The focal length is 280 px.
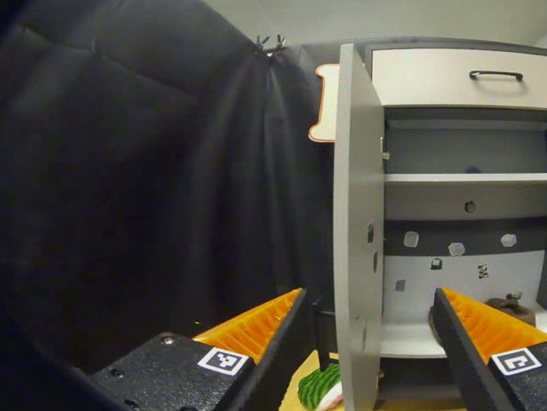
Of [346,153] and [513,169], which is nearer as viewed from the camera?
[346,153]

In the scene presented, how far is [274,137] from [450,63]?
62.8 cm

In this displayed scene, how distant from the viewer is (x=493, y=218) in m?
0.55

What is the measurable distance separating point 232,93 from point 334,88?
0.33m

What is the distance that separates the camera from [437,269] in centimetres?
64.3

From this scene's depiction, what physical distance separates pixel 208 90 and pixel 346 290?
25.10 inches

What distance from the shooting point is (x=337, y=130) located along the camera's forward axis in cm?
25.3

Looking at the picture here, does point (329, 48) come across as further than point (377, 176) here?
Yes

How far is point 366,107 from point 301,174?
56.6 cm

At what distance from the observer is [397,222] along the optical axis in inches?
27.24

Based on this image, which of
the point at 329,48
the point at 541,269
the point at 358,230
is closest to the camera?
the point at 358,230

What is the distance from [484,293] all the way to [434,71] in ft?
2.30

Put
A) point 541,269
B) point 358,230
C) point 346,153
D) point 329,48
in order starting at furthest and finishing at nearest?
point 329,48, point 541,269, point 358,230, point 346,153

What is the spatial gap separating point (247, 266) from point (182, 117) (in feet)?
1.60

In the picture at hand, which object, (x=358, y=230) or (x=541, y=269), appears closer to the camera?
(x=358, y=230)

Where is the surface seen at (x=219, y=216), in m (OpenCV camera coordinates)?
(-0.144, 0.035, 0.710)

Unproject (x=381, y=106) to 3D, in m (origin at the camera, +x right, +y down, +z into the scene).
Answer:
(0.187, -0.203, 0.430)

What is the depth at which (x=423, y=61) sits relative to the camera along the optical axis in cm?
38.9

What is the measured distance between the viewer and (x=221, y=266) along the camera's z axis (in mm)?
701

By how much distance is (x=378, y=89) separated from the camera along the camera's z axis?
0.44 meters

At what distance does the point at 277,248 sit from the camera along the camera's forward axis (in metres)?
0.89

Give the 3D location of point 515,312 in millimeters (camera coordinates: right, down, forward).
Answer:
(543, 339, 422)

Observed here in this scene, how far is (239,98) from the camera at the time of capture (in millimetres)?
772
